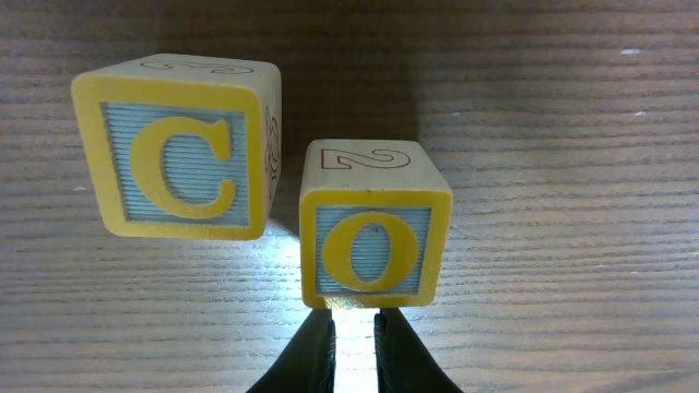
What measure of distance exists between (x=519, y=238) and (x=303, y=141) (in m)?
0.07

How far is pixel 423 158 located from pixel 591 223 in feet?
0.22

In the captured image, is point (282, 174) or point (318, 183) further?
point (282, 174)

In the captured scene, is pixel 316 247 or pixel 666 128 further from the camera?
pixel 666 128

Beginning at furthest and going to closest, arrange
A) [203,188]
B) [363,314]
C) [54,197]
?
1. [363,314]
2. [54,197]
3. [203,188]

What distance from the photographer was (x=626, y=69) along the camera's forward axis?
89mm

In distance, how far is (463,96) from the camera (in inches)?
3.53

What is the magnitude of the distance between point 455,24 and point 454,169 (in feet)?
0.12

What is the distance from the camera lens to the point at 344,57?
0.08 meters

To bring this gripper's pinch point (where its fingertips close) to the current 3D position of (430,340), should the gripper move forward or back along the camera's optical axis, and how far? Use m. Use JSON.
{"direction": "forward", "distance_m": 0.034}

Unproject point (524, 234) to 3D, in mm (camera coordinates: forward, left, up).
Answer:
(111, -54, -12)

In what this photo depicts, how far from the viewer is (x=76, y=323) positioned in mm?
115

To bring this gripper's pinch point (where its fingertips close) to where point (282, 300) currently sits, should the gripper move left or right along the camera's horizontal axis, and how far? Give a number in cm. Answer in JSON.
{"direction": "left", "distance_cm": 2.2}

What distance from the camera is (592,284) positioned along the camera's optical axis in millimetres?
122

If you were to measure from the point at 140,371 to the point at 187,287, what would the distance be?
0.04 m

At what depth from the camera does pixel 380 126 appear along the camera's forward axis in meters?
0.09

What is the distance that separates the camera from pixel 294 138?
0.09 m

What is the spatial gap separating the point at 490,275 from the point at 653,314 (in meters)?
0.07

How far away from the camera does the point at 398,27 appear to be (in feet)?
0.27

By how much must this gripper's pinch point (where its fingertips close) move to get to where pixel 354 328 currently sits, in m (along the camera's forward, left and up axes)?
(0.029, -0.002, -0.012)

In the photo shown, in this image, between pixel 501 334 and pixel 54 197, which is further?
pixel 501 334

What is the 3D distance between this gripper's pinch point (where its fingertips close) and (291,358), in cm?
3.1

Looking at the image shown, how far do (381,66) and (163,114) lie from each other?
0.165 ft

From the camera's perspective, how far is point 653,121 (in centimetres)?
9.6

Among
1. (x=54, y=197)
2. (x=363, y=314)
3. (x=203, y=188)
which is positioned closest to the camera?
(x=203, y=188)

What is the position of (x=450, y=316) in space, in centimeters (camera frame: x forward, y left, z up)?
(12.4, -3.5, -4.2)

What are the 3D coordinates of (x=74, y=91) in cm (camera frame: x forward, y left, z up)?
(5.5, 4.3, 1.7)
